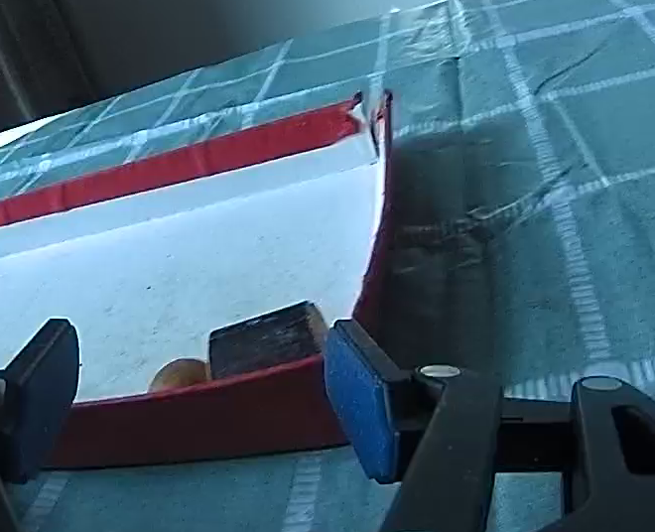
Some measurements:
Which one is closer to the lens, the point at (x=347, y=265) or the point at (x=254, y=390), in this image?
the point at (x=254, y=390)

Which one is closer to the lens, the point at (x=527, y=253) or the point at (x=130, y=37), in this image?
the point at (x=527, y=253)

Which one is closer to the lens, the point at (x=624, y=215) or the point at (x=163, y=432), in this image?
the point at (x=163, y=432)

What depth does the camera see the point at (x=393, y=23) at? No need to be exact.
~60 cm

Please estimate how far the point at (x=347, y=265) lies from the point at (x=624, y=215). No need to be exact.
~11 cm

